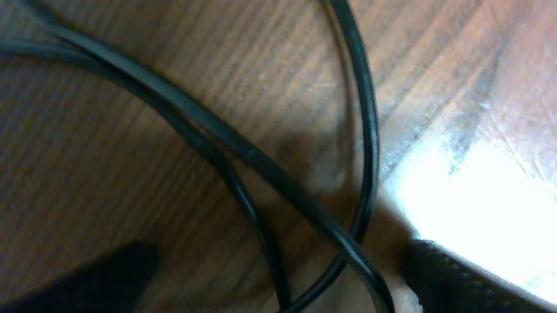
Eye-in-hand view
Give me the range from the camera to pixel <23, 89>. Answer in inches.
3.5 in
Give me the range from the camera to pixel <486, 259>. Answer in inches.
3.9 in
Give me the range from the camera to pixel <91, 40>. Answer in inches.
3.4 in
